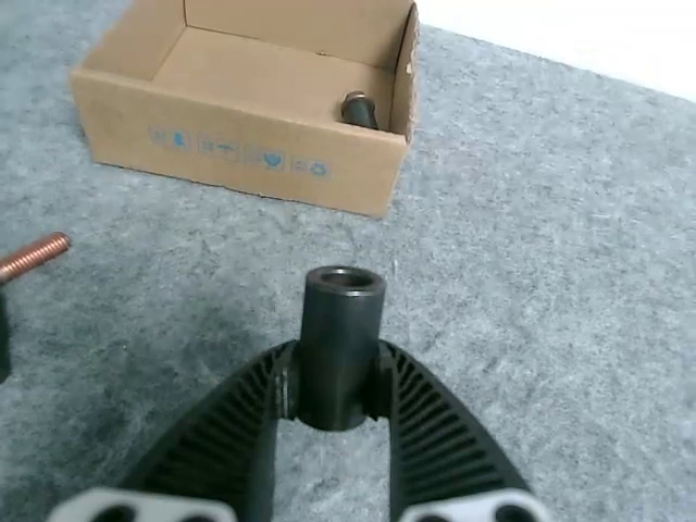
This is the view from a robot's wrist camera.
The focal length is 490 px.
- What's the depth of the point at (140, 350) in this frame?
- 19.2cm.
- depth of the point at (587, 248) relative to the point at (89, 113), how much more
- 4.8cm.
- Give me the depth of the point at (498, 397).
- 20.6cm.
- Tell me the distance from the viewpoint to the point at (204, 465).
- 8.3cm.
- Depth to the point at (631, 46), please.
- 38.3cm.
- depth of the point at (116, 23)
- 23.9cm.
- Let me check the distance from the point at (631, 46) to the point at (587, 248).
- 21.4cm.
